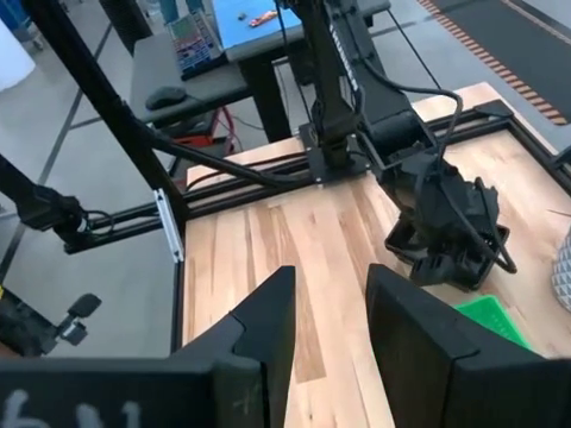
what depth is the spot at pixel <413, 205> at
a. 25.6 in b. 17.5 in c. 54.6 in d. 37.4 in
b. 17.5 in

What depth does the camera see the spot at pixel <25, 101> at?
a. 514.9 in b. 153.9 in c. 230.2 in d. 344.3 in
b. 153.9 in

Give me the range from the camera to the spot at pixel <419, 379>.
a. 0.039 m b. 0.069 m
b. 0.069 m

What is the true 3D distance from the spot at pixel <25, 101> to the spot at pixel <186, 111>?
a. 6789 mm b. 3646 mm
b. 3646 mm

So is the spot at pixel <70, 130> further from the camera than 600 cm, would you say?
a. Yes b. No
b. No

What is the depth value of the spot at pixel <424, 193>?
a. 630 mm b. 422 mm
b. 422 mm

